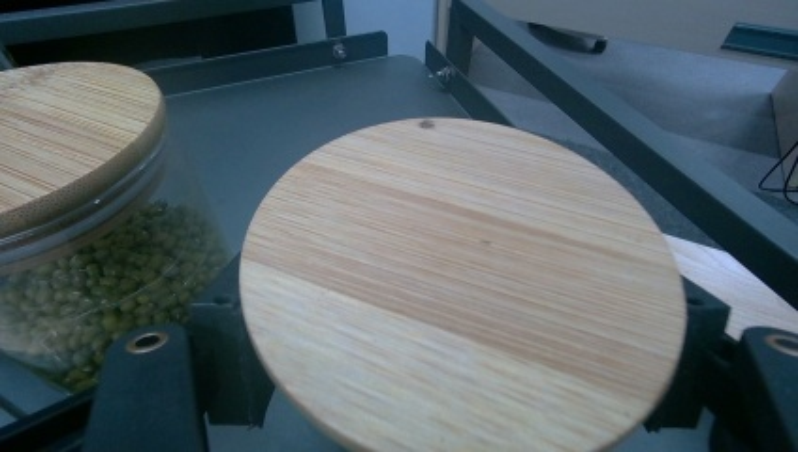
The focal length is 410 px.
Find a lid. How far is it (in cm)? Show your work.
Location: (462, 274)
Edge pixels: (239, 284), (680, 284)
Span in pixels = 680 - 239 = 441 px
True span ≈ 7.7 cm
Distance from the camera = focal length * true span / span in pixels = 410 * 7.7 / 441 = 7.2 cm
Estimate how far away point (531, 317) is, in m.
0.068
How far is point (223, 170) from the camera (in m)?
0.224
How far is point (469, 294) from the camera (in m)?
0.070
